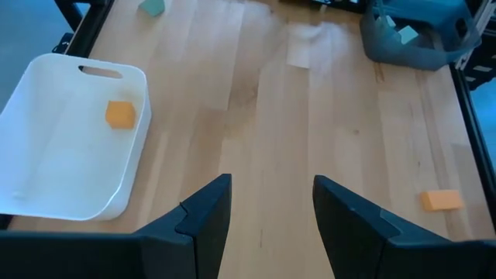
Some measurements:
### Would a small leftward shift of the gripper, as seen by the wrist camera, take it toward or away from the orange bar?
Away from.

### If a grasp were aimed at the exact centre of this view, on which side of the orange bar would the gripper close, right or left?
Left.

